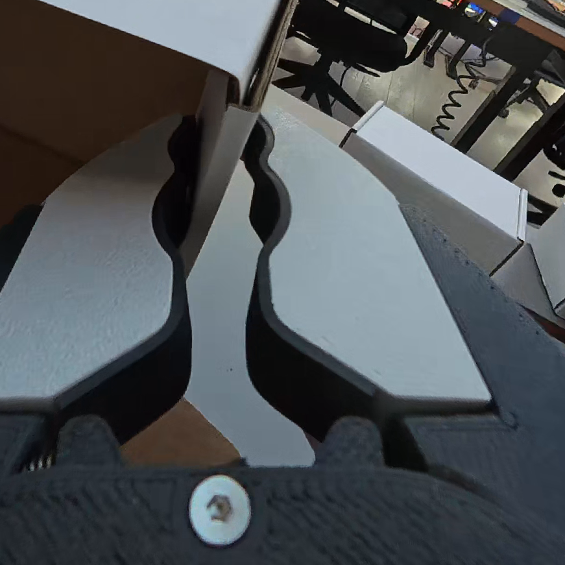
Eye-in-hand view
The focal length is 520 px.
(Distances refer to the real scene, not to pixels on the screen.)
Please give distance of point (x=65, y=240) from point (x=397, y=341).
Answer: About 0.053 metres
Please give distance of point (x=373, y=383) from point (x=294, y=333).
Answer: About 0.012 metres
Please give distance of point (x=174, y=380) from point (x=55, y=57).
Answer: About 0.118 metres
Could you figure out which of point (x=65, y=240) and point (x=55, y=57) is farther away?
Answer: Point (x=55, y=57)
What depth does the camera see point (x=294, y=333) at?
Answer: About 0.076 metres
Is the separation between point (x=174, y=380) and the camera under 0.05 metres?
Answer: Nope
